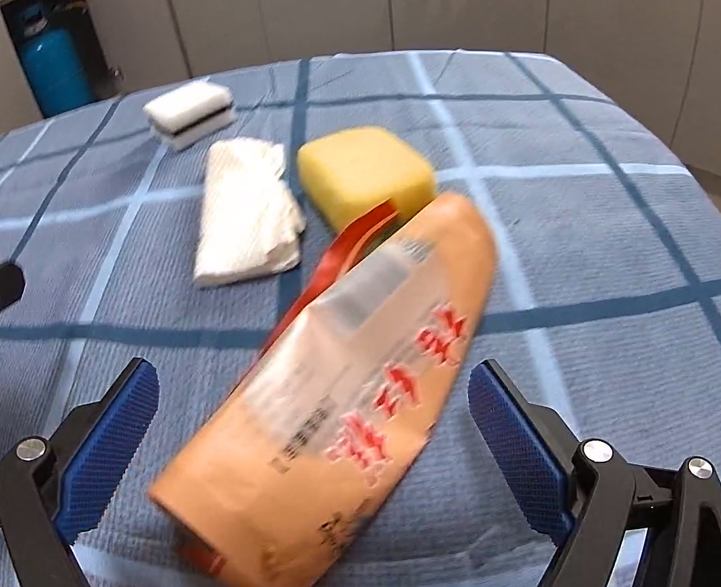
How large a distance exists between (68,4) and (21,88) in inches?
20.16

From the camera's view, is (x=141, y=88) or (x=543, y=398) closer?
(x=543, y=398)

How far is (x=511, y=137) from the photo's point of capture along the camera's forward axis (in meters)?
0.260

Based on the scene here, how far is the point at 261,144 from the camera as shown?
0.233 m

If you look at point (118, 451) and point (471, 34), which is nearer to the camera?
point (118, 451)

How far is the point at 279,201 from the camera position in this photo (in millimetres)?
205

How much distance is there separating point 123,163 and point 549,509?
1.087ft

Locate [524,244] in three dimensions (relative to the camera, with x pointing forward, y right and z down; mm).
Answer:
(199, 83, -23)

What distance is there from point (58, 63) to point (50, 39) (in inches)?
4.65

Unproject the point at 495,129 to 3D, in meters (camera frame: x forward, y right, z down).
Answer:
(0.267, 0.097, -0.111)

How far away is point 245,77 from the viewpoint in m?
0.350

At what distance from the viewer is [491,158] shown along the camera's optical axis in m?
0.245

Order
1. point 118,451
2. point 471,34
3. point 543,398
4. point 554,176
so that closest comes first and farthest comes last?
point 118,451 → point 543,398 → point 554,176 → point 471,34

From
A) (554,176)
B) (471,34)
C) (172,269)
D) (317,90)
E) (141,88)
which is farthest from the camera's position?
(141,88)

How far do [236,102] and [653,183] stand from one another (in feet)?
1.073

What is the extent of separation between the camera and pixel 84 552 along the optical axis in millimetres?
108

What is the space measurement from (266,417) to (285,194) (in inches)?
5.35

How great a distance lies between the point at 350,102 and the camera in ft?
0.984

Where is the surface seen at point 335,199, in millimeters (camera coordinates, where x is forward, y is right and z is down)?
(190, -11, -43)

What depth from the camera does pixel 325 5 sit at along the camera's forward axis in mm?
990

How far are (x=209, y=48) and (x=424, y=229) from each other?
57.32 inches

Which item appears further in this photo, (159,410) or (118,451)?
(159,410)

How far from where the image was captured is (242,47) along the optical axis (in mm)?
1185
